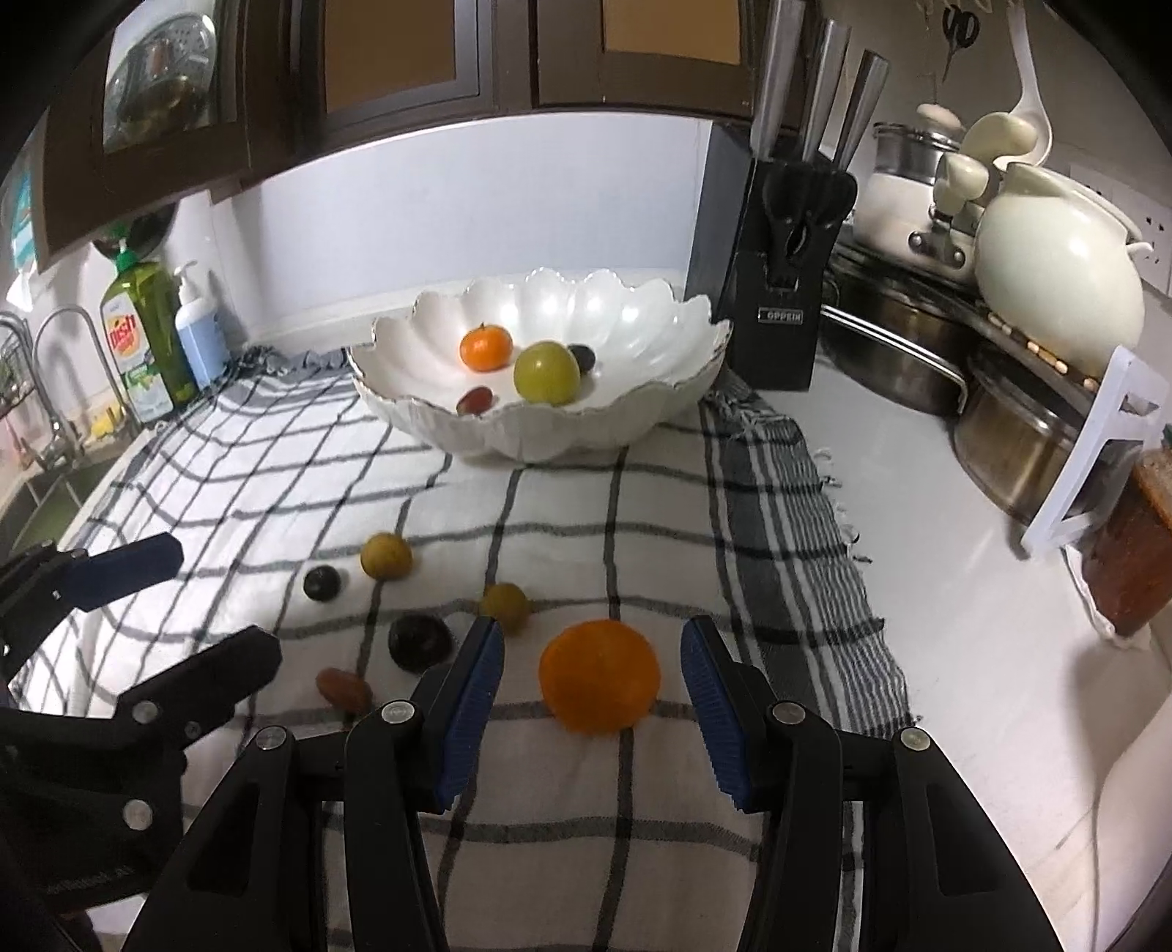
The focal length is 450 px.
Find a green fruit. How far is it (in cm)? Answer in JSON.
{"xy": [547, 375], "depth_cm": 30.1}
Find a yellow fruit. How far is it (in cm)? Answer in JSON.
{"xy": [384, 556], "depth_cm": 20.6}
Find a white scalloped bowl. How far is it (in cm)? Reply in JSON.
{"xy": [657, 345], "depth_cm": 36.1}
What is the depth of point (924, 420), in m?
0.336
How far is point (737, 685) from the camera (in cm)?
8.2
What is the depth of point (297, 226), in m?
0.363
